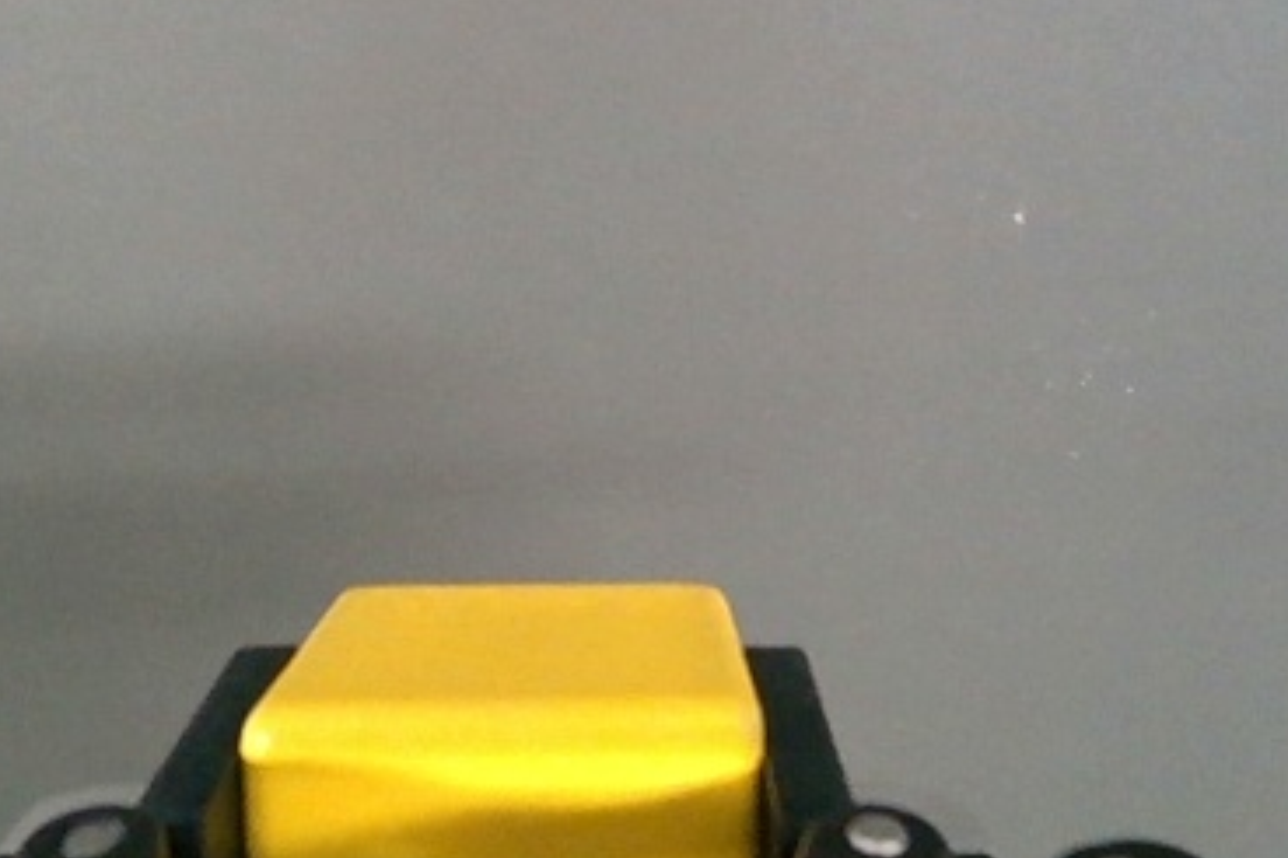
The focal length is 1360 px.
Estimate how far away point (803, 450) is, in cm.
54.8
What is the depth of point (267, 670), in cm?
15.3
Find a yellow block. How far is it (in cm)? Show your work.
Location: (495, 775)
Edge pixels: (246, 838), (757, 838)
Apparent size = 757 − 246 = 511 px
Real size ≈ 4.8 cm
Distance from the camera = focal length × real size ÷ apparent size = 1360 × 4.8 ÷ 511 = 12.8 cm
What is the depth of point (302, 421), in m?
0.550
